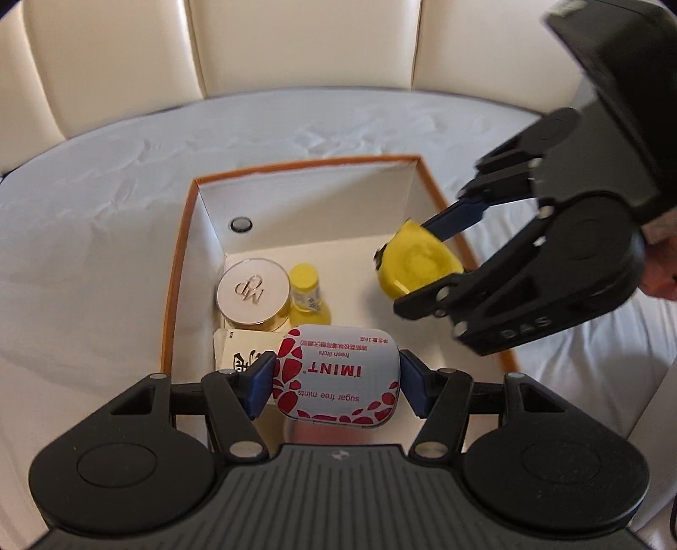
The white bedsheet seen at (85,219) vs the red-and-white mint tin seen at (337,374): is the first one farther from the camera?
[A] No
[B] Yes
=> B
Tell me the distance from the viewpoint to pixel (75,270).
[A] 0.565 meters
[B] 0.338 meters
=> B
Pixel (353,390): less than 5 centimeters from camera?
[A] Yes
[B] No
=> B
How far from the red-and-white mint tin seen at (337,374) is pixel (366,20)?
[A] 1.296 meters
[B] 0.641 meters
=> B
